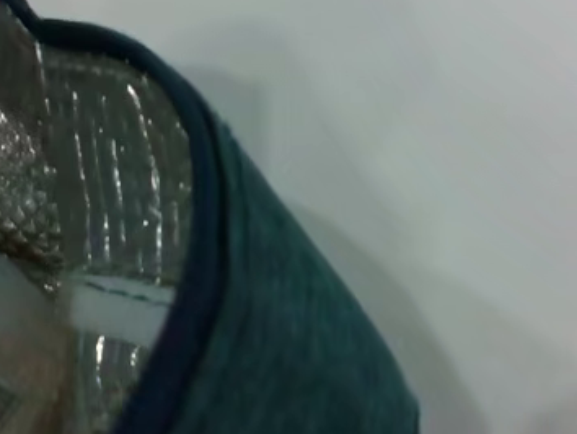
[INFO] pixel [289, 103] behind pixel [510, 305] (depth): 4.2 cm.
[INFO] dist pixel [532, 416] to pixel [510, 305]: 3.1 cm.
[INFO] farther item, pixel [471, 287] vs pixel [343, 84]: Pixel [343, 84].
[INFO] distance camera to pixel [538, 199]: 27.4 cm.
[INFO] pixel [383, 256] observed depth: 26.9 cm.
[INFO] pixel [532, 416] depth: 24.1 cm.
